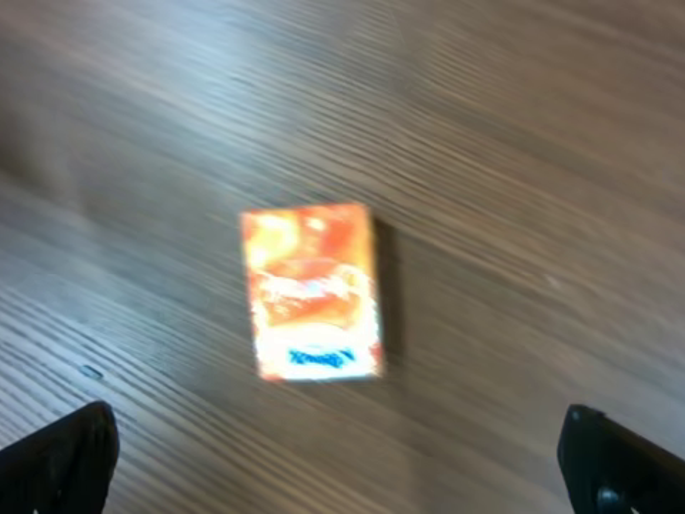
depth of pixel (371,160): 0.210 metres
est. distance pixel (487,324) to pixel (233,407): 0.130 metres
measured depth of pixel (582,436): 0.087 metres
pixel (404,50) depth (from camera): 0.203 metres
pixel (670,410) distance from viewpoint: 0.200 metres
